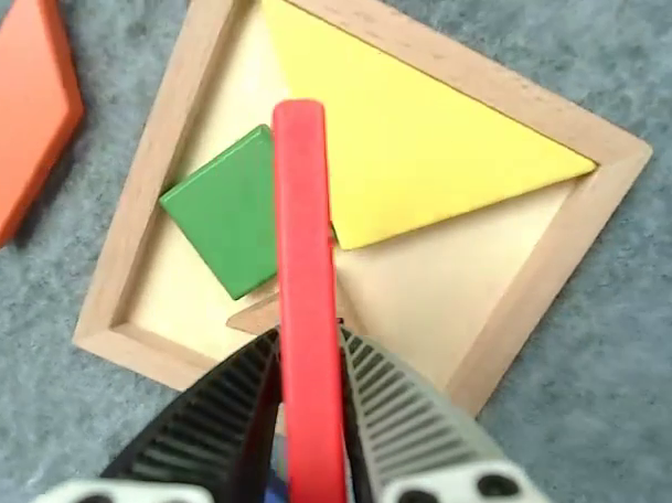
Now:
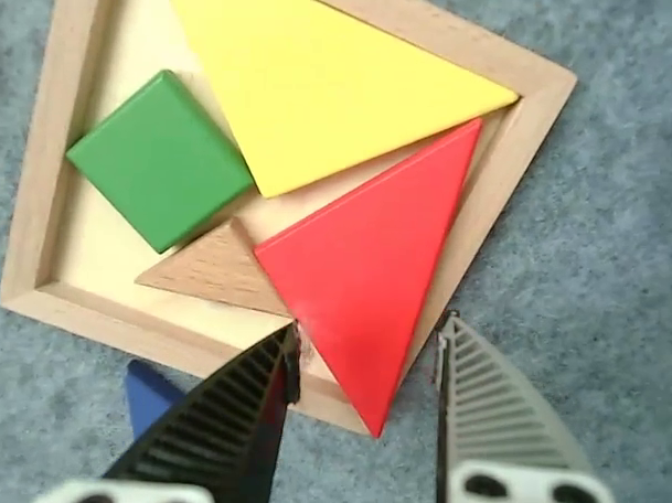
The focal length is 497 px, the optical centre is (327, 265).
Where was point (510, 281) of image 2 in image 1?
[571, 343]
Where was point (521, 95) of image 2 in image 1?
[598, 164]
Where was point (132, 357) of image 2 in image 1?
hidden
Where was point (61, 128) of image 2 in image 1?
[158, 173]
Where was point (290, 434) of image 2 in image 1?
hidden
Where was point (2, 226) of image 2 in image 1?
[83, 266]
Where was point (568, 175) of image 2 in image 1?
[635, 242]
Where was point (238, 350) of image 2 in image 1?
hidden
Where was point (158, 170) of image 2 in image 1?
[248, 219]
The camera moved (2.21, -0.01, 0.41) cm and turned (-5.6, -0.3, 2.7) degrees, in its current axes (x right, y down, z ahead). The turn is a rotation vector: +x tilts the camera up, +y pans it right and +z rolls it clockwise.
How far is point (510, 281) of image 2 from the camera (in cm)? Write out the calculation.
Same point in image 1: (571, 343)
Lens distortion: small
Without the rotation = (571, 343) rotated by (5.6, 0.3, -2.7) degrees = (574, 282)
Disparity in x = 574 − 510 = 64 px
Pixels from centre = 574 − 327 = 247 px
Depth = (focal length × move right − pixels from centre × move ahead) ÷ disparity = (497 × 2.21 − 247 × 0.41) ÷ 64 = (1098.37 − 101.27) ÷ 64 = 997.1 ÷ 64 = 15.6 cm
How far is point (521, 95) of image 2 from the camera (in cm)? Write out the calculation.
Same point in image 1: (598, 164)
Lens distortion: small
Without the rotation = (598, 164) rotated by (5.6, 0.3, -2.7) degrees = (602, 99)
Disparity in x = 602 − 521 = 81 px
Pixels from centre = 602 − 327 = 275 px
Depth = (focal length × move right − pixels from centre × move ahead) ÷ disparity = (497 × 2.21 − 275 × 0.41) ÷ 81 = (1098.37 − 112.75) ÷ 81 = 985.62 ÷ 81 = 12.2 cm
